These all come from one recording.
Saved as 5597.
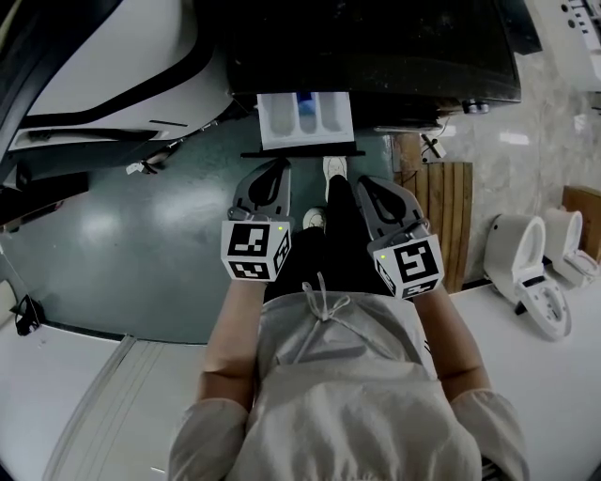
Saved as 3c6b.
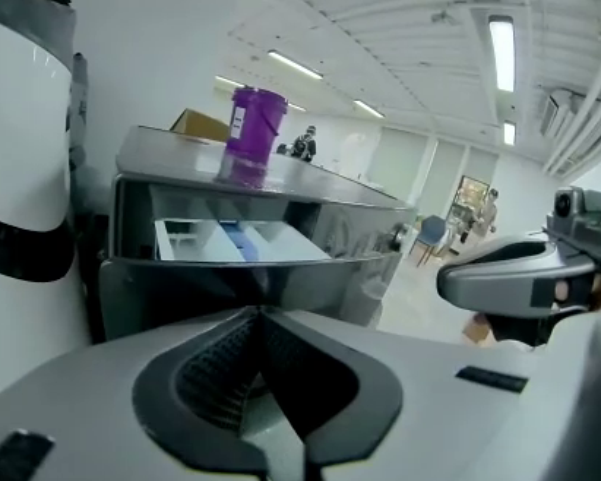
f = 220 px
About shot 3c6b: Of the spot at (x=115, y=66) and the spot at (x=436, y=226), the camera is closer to the spot at (x=115, y=66).
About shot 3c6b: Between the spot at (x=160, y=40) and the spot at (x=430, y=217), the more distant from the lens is the spot at (x=430, y=217).
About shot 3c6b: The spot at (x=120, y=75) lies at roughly 79 cm from the camera.
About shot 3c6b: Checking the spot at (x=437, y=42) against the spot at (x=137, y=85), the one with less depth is the spot at (x=137, y=85).
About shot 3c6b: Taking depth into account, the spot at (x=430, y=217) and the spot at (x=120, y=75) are 457 cm apart.
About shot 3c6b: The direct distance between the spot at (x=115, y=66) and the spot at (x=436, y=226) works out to 462 cm.
